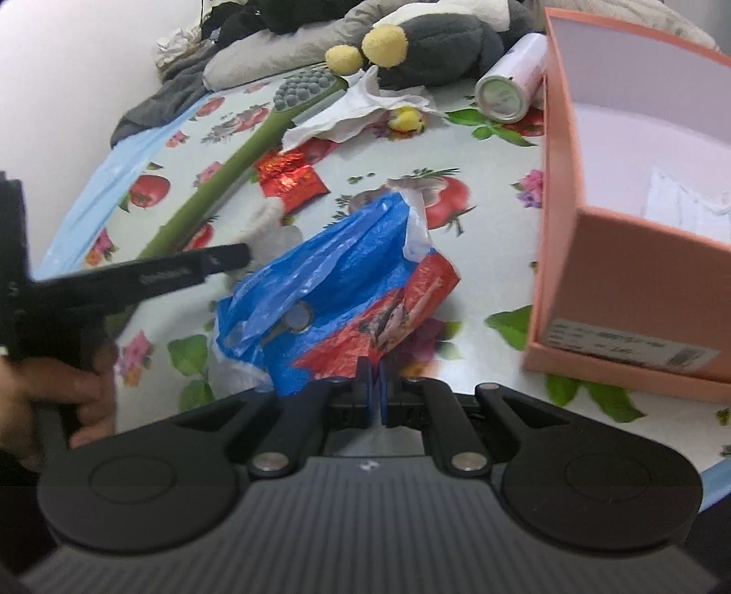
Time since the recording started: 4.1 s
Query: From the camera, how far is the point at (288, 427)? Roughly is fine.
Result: 3 inches
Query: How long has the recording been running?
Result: 4.1 seconds
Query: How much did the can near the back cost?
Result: Can't tell from the photo.
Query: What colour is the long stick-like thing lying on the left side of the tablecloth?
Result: It is green.
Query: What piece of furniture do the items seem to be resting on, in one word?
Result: Table
